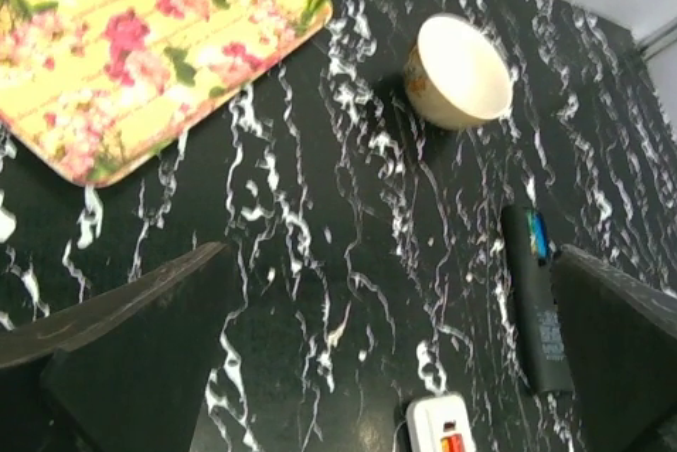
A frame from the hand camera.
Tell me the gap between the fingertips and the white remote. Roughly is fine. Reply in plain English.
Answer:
My estimate: 30 cm.
